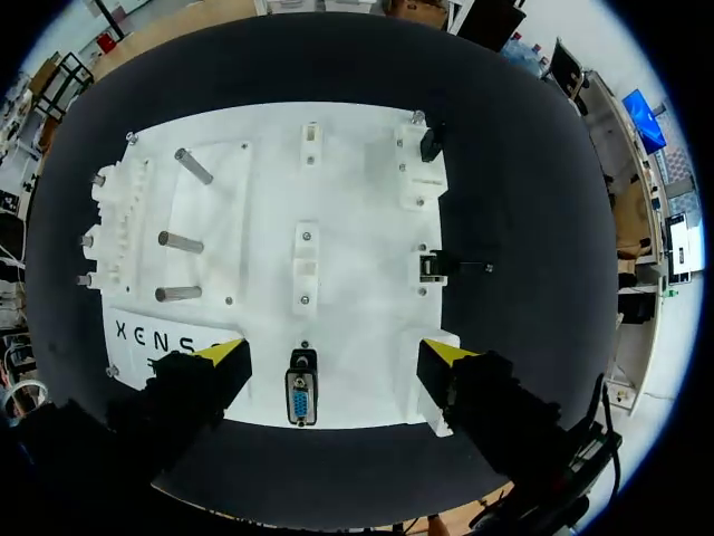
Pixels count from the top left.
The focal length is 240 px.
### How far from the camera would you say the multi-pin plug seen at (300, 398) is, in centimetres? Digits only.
10.1

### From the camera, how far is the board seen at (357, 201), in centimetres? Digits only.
15.7

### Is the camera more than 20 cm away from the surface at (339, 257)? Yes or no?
no

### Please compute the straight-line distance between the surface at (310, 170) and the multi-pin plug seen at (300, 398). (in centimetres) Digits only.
14.2

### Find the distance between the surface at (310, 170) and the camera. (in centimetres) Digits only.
15.6

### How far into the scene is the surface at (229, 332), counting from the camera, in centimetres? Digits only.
14.2

